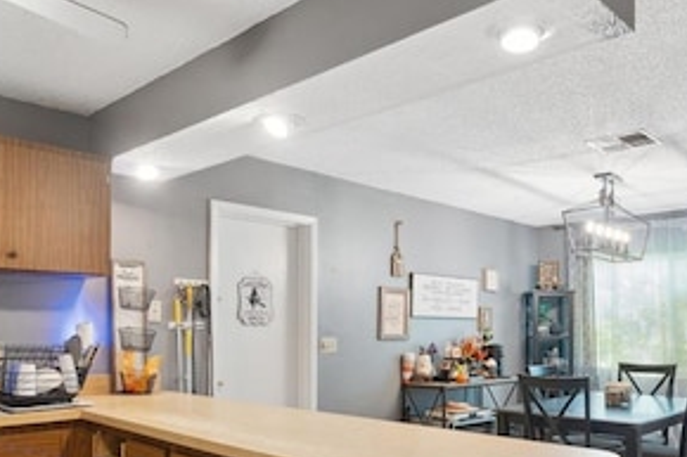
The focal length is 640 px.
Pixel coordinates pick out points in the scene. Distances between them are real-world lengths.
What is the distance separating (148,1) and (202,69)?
1.55ft

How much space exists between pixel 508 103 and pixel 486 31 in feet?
4.84

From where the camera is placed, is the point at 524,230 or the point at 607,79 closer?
the point at 607,79

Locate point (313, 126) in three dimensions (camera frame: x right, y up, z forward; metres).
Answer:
(-0.12, 0.42, 2.89)

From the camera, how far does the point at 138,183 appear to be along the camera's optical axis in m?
3.82

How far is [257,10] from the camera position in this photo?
8.38 ft

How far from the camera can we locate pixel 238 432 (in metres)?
2.18

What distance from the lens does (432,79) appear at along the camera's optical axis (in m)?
2.35

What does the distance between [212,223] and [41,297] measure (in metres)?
1.09

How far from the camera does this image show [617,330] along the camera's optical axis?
620cm

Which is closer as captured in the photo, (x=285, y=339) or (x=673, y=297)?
(x=285, y=339)

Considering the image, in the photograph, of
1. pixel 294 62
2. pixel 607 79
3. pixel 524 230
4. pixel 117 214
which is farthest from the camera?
pixel 524 230

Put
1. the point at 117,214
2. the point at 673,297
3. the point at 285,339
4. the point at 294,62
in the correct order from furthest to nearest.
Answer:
the point at 673,297 → the point at 285,339 → the point at 117,214 → the point at 294,62

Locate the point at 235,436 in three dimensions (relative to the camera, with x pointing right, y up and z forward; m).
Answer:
(-0.35, -0.70, 2.08)

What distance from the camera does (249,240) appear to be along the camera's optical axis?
4.43 meters

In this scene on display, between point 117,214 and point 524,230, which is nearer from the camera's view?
point 117,214

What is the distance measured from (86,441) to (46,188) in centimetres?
124

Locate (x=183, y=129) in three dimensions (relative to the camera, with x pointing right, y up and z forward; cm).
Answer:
(-71, 43, 303)

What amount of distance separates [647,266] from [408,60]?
4.85 metres

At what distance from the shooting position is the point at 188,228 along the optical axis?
402 centimetres

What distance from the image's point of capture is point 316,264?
15.2 ft

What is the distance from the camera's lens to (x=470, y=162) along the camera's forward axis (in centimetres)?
455

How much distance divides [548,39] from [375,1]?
0.56 m
